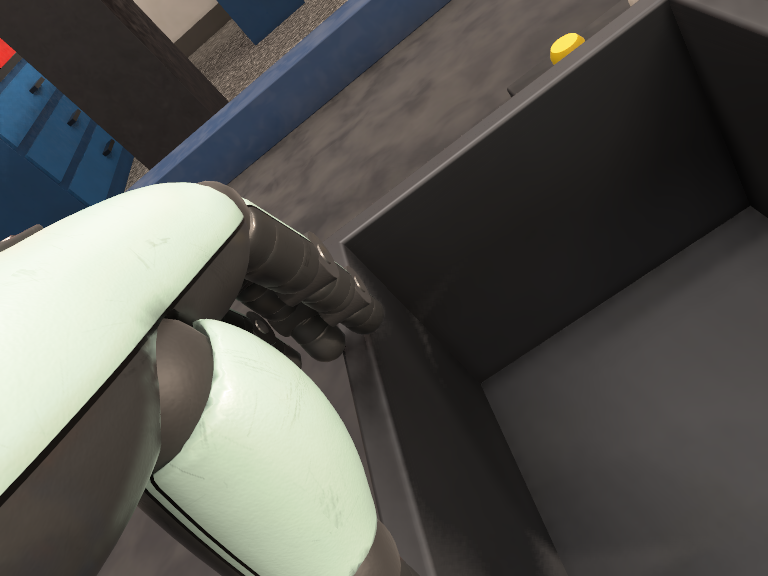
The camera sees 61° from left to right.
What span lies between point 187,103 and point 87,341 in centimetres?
191.6

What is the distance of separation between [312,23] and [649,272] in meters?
4.499

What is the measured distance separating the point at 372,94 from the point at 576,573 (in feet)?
1.846

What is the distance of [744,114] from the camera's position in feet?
0.815

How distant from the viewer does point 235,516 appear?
0.088 metres

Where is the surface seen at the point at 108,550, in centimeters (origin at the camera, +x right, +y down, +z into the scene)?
(-3.0, 2.9, 7.1)

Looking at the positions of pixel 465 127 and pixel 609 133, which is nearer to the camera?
pixel 609 133

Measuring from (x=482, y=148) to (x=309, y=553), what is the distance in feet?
0.658

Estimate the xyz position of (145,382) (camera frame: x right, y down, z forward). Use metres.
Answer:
(-0.029, 0.011, 0.079)

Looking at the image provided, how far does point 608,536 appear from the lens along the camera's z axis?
253 mm

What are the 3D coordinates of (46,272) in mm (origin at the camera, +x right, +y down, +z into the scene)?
(-41, -2, 79)

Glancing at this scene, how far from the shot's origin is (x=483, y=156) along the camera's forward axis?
10.46 inches

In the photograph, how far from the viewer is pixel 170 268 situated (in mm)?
96

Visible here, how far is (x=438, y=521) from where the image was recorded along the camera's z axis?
0.574ft

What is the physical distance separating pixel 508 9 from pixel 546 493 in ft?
1.656

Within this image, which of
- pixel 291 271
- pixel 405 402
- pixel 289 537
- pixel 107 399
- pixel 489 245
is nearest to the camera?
pixel 107 399

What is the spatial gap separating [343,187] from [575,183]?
35.2 centimetres

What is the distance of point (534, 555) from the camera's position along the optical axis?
23.2cm

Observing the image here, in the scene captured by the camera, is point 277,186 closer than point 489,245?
No

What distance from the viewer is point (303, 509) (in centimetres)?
9.2

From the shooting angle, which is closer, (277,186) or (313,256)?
(313,256)

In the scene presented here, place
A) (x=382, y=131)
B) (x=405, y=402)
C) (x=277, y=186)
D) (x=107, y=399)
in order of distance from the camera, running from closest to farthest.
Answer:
(x=107, y=399)
(x=405, y=402)
(x=382, y=131)
(x=277, y=186)

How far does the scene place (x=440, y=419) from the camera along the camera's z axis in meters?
0.237
